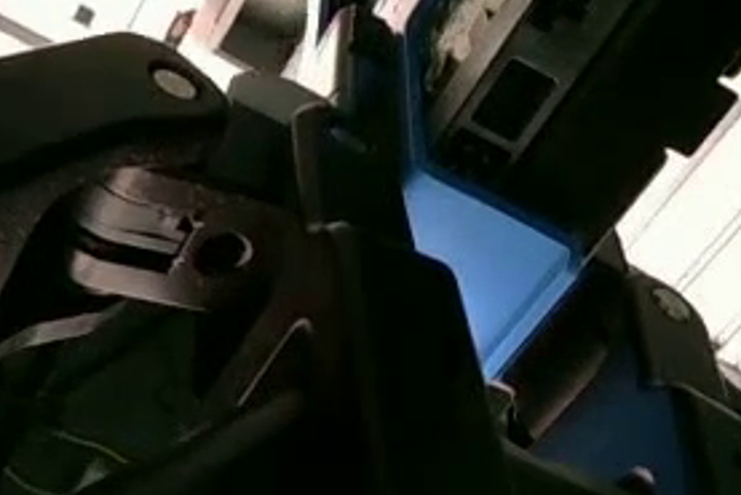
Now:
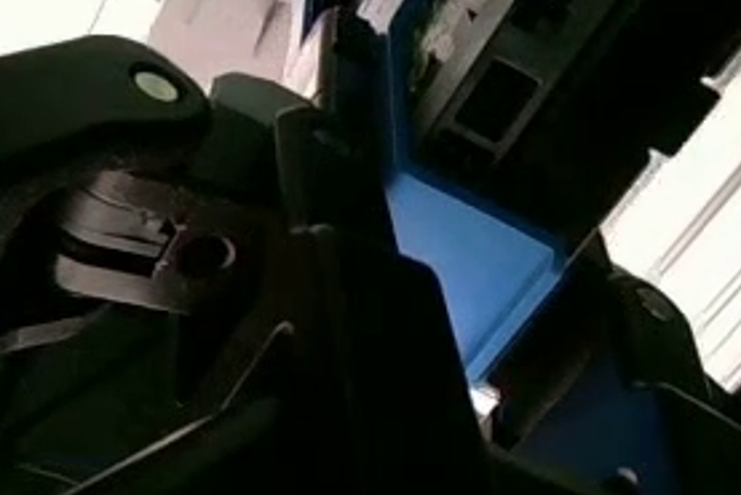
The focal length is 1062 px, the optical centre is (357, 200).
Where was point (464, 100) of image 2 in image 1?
moved
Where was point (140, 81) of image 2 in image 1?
on the gripper
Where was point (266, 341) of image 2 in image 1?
on the gripper
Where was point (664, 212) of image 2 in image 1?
out of view
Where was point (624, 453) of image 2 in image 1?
on the gripper
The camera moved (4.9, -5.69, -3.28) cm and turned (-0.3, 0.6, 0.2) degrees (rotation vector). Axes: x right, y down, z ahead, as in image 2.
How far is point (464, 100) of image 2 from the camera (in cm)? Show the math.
In image 1: it moved, so can't triangulate
Depth ≈ 12.8 cm
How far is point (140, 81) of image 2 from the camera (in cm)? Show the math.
In image 1: it moves with the camera, so can't triangulate
Depth ≈ 10.8 cm
